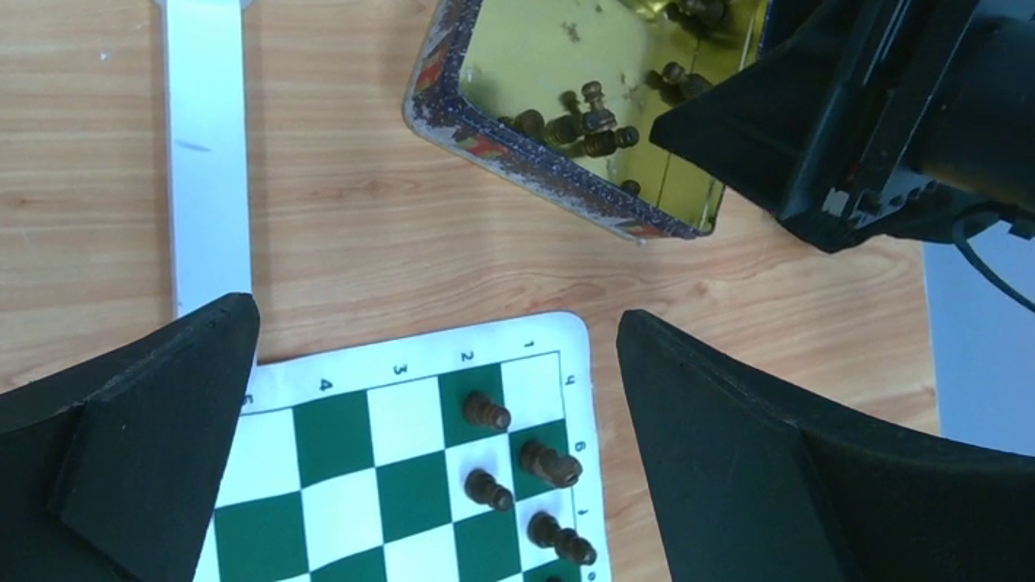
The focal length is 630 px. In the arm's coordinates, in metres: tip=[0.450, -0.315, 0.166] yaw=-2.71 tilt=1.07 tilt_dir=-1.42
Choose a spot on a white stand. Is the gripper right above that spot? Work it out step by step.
White stand: pixel (208, 158)
Going straight down, the gripper lands at: (288, 315)
Gap right in the image ~ -0.040 m
Gap up in the image ~ 0.061 m
Image right, in the arm's axes = (cos(yaw), sin(yaw)) = (cos(-2.71), sin(-2.71)) = (-0.908, -0.418)
Image up, in the arm's axes = (-sin(yaw), cos(yaw)) = (0.418, -0.908)
Move = gap right * image right + gap up * image up = -0.040 * (-0.908, -0.418) + 0.061 * (0.418, -0.908) = (0.062, -0.039) m
Goal = tip + move = (0.450, -0.315) + (0.062, -0.039) = (0.512, -0.354) m
Distance to move = sqrt(0.062**2 + (-0.039)**2) = 0.073 m
Lined up (within 0.02 m)? 0.073 >= 0.02, so no
